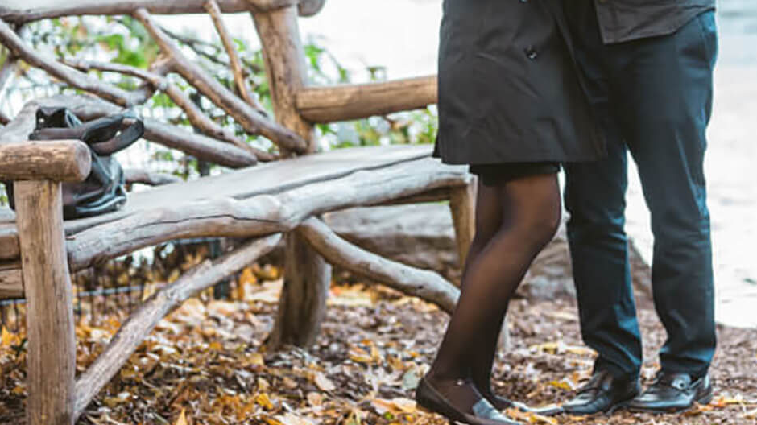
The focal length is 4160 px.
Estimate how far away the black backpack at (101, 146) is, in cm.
919.2
